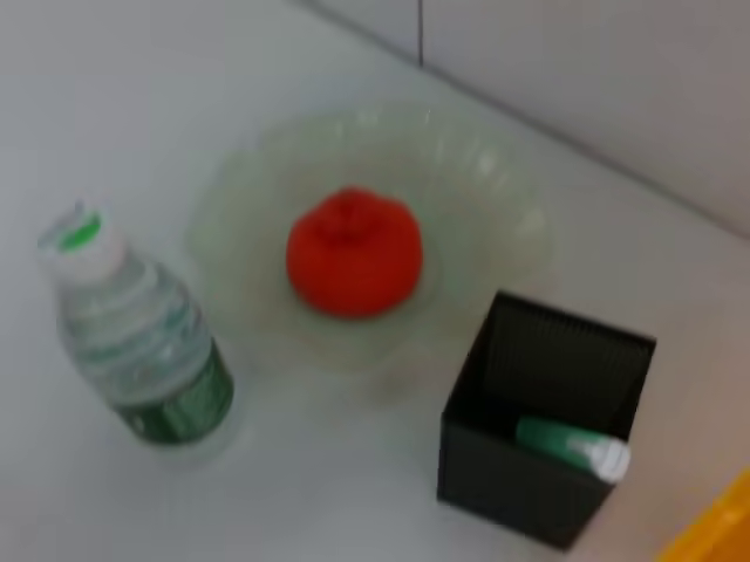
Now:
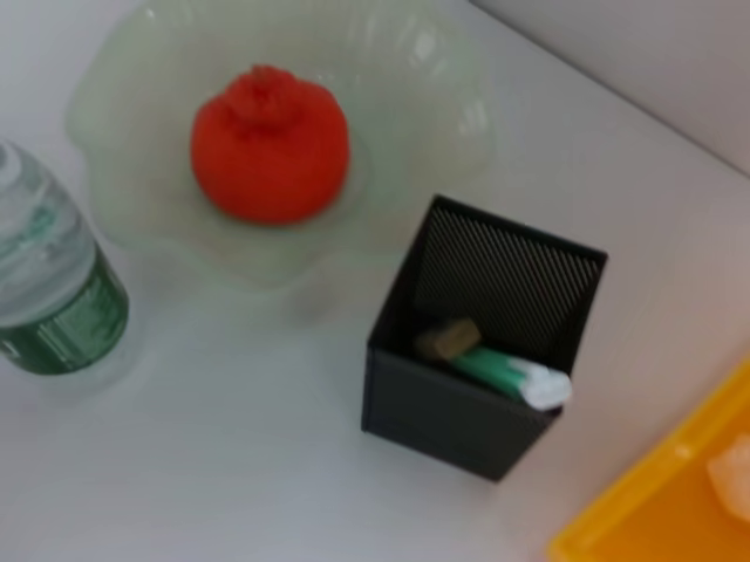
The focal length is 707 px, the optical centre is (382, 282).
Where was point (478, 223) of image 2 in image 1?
[537, 312]
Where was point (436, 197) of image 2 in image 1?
[500, 292]
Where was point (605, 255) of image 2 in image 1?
[654, 341]
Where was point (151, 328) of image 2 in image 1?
[250, 412]
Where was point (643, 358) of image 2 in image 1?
[705, 442]
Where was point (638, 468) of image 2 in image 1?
[690, 530]
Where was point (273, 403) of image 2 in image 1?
[357, 480]
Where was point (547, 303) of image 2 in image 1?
[605, 386]
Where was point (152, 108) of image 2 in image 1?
[255, 223]
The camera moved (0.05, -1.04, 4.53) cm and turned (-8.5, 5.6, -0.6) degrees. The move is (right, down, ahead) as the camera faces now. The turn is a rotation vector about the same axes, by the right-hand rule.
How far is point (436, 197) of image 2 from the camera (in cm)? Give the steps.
Same point in image 1: (500, 292)
Lens distortion: small
Corrected for the turn = (500, 292) rotated by (8.5, -5.6, 0.6) degrees = (431, 188)
Disparity in y = 188 - 197 = -9 px, too small to triangulate
Estimated depth: about 27.9 cm
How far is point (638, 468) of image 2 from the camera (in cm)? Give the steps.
Same point in image 1: (690, 530)
Lens distortion: small
Corrected for the turn = (690, 530) rotated by (8.5, -5.6, 0.6) degrees = (599, 413)
Disparity in y = 413 - 468 = -55 px
Pixels from centre = 413 - 282 = 131 px
Depth = (focal length * move down - pixels from centre * move ahead) / disparity = (707 * (-1.04) - 131 * 4.53) / (-55) = (-735.28 - 593.43) / (-55) = -1328.71 / (-55) = 24.2 cm
